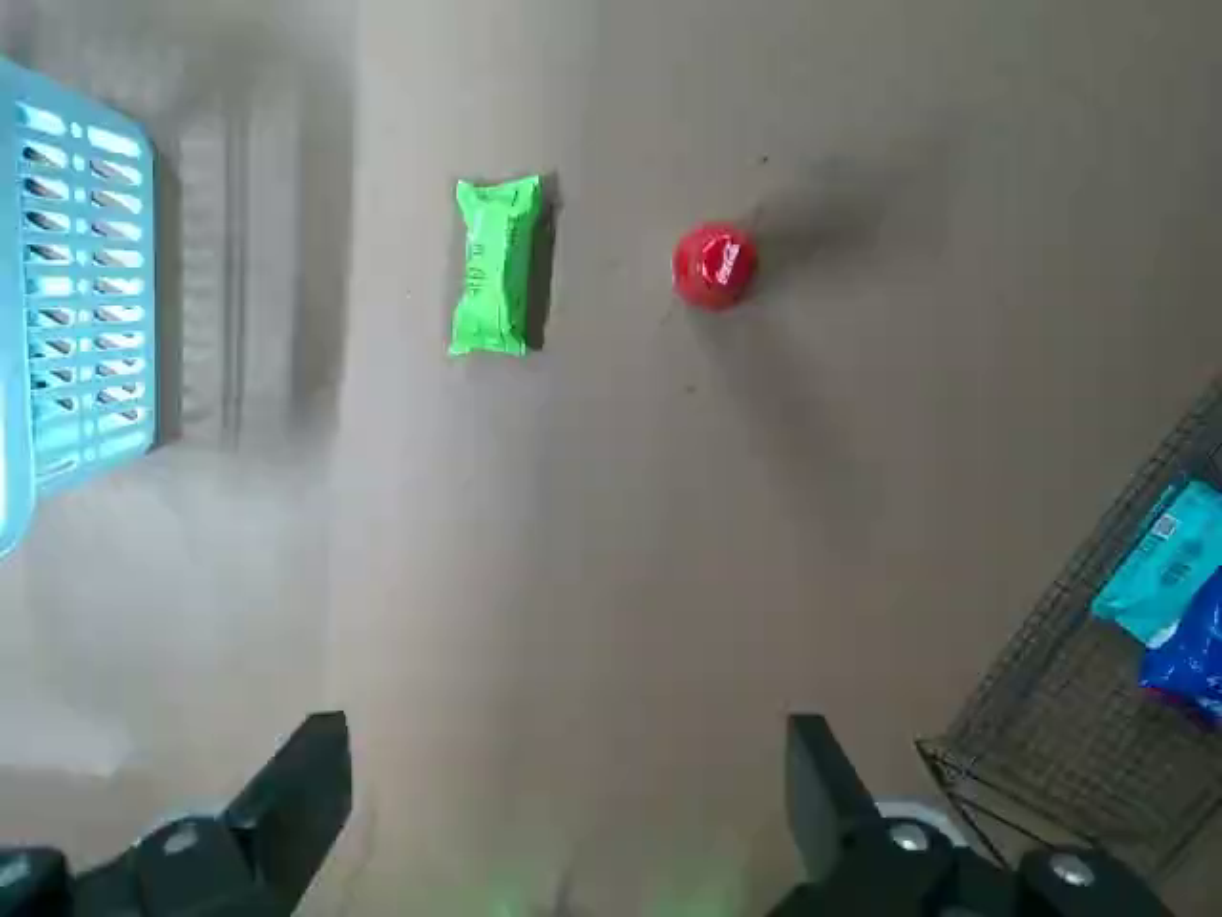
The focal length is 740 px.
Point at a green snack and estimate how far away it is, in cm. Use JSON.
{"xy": [499, 264], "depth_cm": 50.8}
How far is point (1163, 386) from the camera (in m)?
0.534
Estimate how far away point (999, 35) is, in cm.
49.2
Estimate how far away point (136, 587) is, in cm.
61.9
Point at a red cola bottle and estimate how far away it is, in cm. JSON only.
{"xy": [716, 264], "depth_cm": 36.1}
